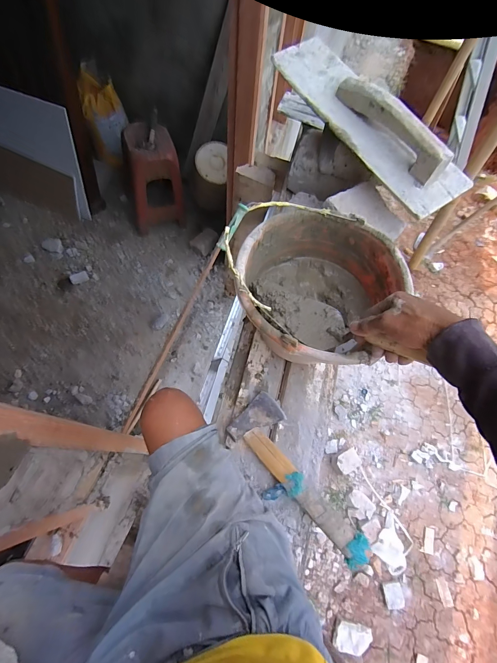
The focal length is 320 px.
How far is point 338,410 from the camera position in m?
1.951

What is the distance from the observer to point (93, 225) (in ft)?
7.242

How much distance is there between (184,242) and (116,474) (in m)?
1.670

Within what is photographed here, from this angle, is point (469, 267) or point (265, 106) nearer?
point (265, 106)

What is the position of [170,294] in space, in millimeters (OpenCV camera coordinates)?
(-499, -237, 2034)

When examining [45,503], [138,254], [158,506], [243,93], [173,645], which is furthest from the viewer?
[138,254]

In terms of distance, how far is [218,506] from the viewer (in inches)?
18.61

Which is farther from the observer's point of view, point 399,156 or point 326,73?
point 326,73

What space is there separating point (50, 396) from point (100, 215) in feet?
4.272

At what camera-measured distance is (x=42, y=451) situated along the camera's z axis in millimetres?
649

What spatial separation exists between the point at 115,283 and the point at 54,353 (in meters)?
0.551

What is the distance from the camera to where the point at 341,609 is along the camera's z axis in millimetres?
1528

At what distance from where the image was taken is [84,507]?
971mm

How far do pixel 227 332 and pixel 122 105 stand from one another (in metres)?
2.125

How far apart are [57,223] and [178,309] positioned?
3.634 feet

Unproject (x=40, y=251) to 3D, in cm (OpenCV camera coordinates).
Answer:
(-137.2, -52.8, 210.2)

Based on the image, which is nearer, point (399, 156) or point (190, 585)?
point (190, 585)

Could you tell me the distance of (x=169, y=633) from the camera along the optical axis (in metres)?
0.376

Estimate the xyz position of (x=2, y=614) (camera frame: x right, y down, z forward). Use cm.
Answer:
(-38.5, 44.2, 49.7)

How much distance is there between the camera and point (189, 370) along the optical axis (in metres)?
1.892

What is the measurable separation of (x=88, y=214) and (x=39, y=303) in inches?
28.20

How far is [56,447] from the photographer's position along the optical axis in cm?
70.0

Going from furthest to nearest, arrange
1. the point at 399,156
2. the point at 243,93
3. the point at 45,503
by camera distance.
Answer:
the point at 243,93, the point at 45,503, the point at 399,156
